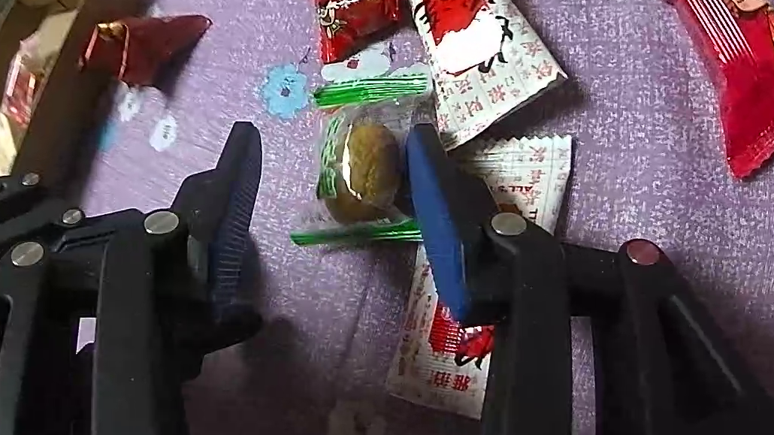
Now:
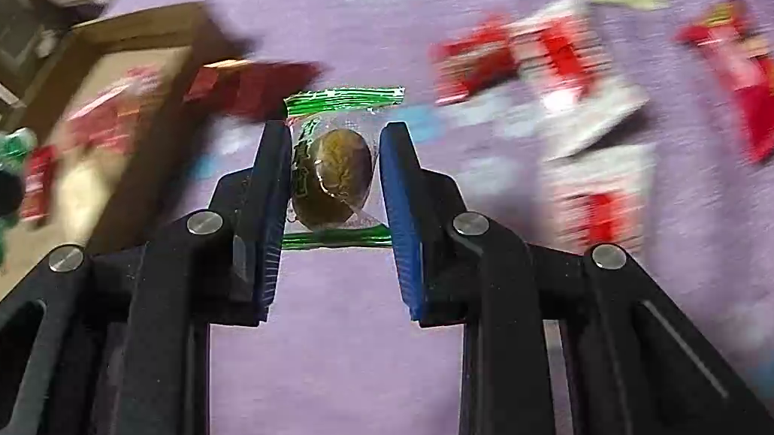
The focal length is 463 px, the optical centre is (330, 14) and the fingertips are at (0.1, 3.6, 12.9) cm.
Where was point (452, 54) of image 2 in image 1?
out of view
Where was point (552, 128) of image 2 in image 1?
[438, 106]
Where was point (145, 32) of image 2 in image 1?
out of view
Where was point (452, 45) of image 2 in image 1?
out of view
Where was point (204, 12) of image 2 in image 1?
out of view
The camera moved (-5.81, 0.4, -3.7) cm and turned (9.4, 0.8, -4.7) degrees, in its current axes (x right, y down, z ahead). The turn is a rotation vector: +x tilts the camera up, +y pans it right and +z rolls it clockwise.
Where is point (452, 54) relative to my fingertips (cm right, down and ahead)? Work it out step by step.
In image 1: out of view, so can't triangulate
Depth ≈ 20.1 cm
Right of the camera = (x − centre x) × depth / focal length = (452 − 330) × 20.1 / 463 = 5.3 cm
Down from the camera = (y − centre y) × depth / focal length = (54 − 14) × 20.1 / 463 = 1.7 cm
Offset = (right, down, depth) − fingertips = (5.3, 1.7, 20.1) − (0.1, 3.6, 12.9) = (5.2, -1.9, 7.2) cm
Is that point where the fingertips would close? no
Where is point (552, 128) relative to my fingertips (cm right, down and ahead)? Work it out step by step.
In image 1: (438, 106)
Lens distortion: too large to triangulate
Depth ≈ 15.6 cm
Right of the camera ≈ 8.4 cm
Down from the camera ≈ 4.3 cm
Offset = (right, down, depth) − fingertips = (8.4, 4.3, 15.6) − (0.1, 3.6, 12.9) = (8.3, 0.7, 2.7) cm
Is that point where the fingertips would close? no
